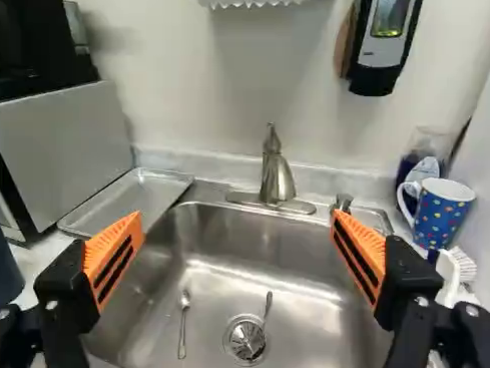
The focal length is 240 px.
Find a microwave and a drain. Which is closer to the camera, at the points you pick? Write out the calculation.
Microwave: at (28, 157), depth ≈ 50.0 cm
Drain: at (243, 338), depth ≈ 58.0 cm
Comparison: 50.0 < 58.0
Answer: microwave
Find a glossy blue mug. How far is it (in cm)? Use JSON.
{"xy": [447, 200], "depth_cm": 46.1}
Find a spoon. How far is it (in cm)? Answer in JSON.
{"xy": [183, 302], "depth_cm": 64.1}
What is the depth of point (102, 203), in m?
0.689
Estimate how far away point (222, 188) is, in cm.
76.2
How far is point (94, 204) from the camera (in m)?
0.674
